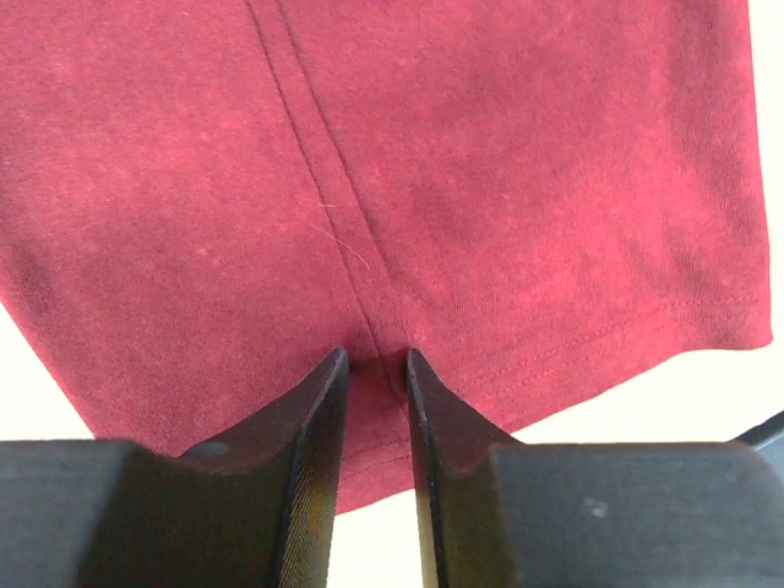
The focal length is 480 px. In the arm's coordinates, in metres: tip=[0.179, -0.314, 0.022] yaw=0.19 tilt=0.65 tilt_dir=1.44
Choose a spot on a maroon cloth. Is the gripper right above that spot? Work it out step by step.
Maroon cloth: pixel (510, 189)
Going straight down, the gripper lands at: (372, 355)
Offset right in the image ≈ 0.045 m
Offset up in the image ≈ 0.050 m
Image right, in the arm's axes = (cos(yaw), sin(yaw)) = (cos(0.19), sin(0.19)) = (0.982, 0.189)
Image up, in the arm's axes = (-sin(yaw), cos(yaw)) = (-0.189, 0.982)
Move = offset right · image right + offset up · image up = 0.045 · (0.982, 0.189) + 0.050 · (-0.189, 0.982) = (0.035, 0.058) m
New position = tip + move = (0.179, -0.314) + (0.035, 0.058) = (0.214, -0.256) m
Length of the move = √(0.035² + 0.058²) = 0.068 m
Lined up (within 0.02 m)? 0.068 ≥ 0.02, so no
